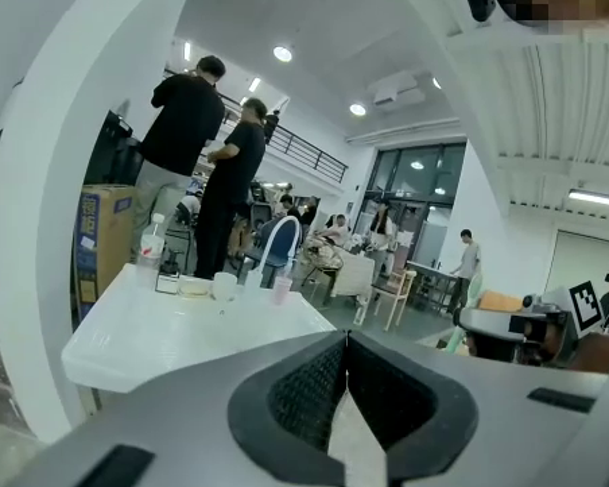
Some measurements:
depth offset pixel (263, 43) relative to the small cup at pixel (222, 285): 3.68 meters.
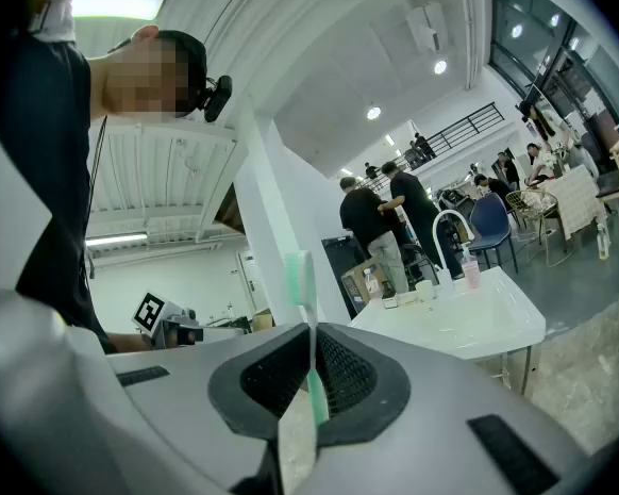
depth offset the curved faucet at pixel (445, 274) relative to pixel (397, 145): -5.24 meters.
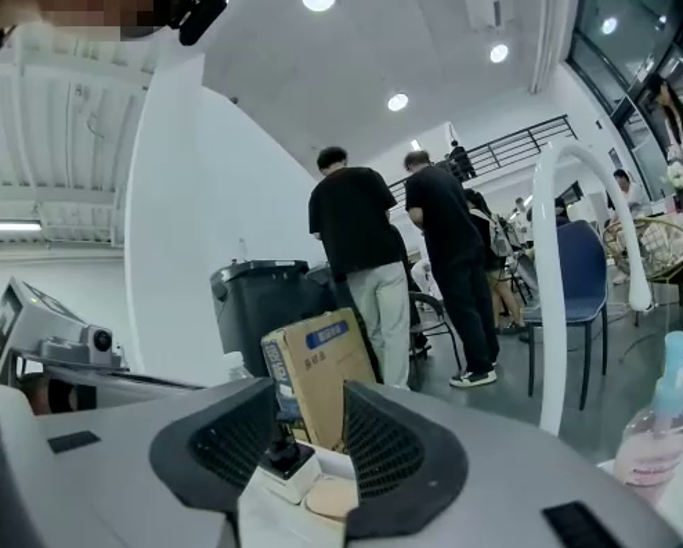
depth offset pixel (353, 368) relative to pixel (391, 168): -5.49 meters.
